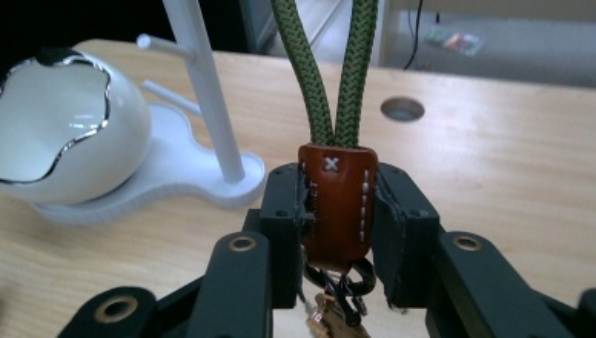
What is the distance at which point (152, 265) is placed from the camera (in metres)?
0.27

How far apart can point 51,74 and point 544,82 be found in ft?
6.11

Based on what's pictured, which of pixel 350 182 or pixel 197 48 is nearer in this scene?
pixel 350 182

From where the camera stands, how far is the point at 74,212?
0.29 metres

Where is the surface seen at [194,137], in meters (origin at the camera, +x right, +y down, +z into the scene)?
(-0.108, -0.033, 0.354)

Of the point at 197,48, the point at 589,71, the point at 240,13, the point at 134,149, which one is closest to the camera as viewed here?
the point at 197,48

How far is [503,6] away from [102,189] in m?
1.49

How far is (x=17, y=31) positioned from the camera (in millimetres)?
978

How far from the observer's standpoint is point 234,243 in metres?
0.07

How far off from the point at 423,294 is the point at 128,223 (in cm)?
28.4

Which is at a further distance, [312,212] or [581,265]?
[581,265]

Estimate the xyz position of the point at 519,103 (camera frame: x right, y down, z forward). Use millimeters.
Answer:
(251, -74, 369)

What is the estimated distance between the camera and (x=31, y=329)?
0.24 metres

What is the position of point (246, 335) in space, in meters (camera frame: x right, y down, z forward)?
(-0.008, 0.025, 0.049)

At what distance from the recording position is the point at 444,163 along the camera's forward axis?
1.036ft

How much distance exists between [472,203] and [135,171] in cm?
30.8

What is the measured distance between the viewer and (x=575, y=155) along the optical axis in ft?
1.01

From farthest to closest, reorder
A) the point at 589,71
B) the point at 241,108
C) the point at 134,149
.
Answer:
the point at 589,71, the point at 241,108, the point at 134,149

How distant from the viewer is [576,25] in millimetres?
1882

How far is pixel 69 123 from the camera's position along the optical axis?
1.062 ft

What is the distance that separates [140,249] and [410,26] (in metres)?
2.03

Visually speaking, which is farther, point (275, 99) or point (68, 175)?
point (275, 99)

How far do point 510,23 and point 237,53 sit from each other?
1.62 metres
